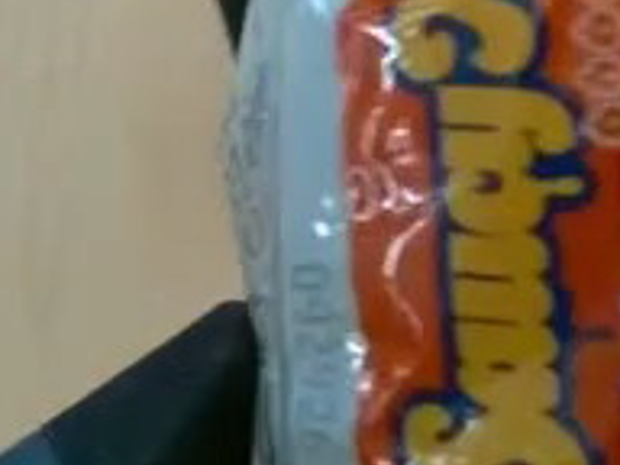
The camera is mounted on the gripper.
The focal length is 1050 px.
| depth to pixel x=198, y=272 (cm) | 25.2 |
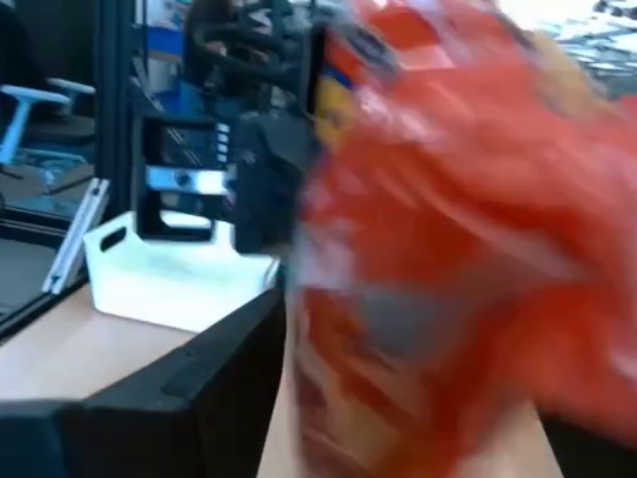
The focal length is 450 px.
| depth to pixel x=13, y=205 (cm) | 63.8 |
